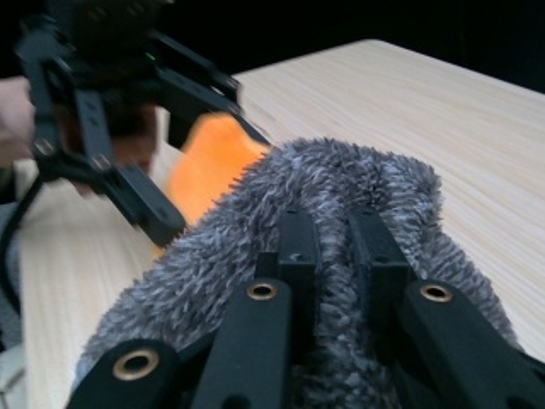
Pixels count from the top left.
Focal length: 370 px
1. What's the z-distance of point (169, 234) from the camera? (in cm)
15.3
2. What depth does the camera see point (62, 379) at? (in cm)
22.7
3. Let me know the depth of point (489, 346). (in cm)
5.3
4. Out of point (275, 302) and point (401, 111), which one is the farther away?
point (401, 111)
5. Is point (48, 339) farther from the camera than point (363, 351)?
yes
6. Please give distance of point (489, 346) from point (169, 234). (in cm)
12.5
